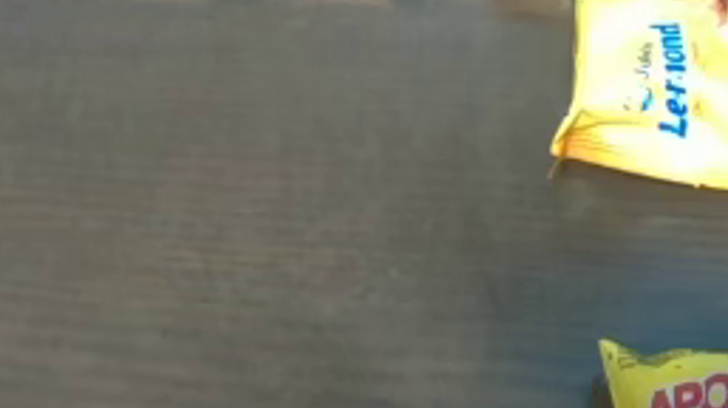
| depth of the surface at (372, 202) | 26 cm |
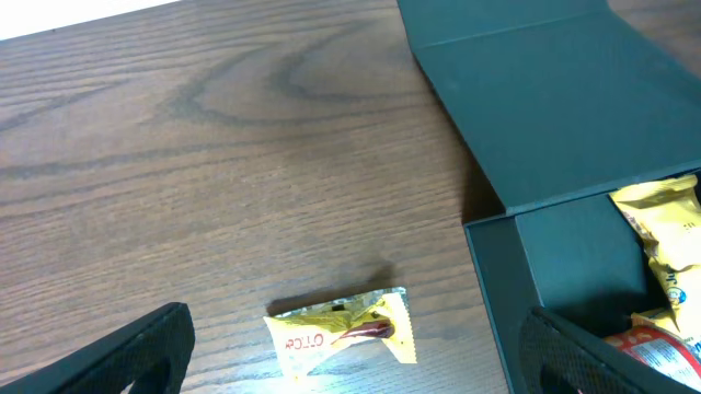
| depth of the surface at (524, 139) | 25 cm |
